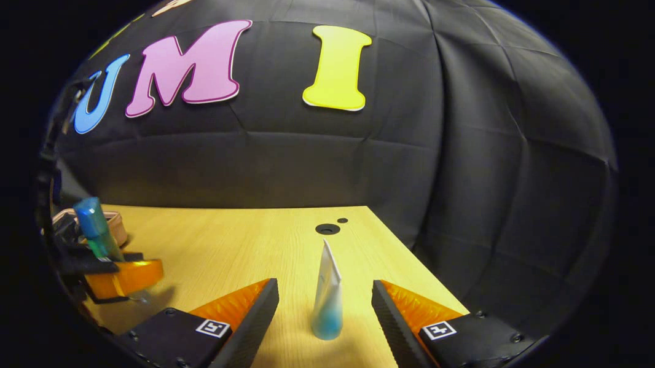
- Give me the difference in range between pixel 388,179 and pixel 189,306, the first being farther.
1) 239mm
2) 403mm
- 2
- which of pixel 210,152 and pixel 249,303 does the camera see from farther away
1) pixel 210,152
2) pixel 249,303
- 1
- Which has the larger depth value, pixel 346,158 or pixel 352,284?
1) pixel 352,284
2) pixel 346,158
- 2
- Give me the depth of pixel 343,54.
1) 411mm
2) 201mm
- 1
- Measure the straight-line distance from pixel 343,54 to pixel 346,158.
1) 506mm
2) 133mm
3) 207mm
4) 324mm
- 4
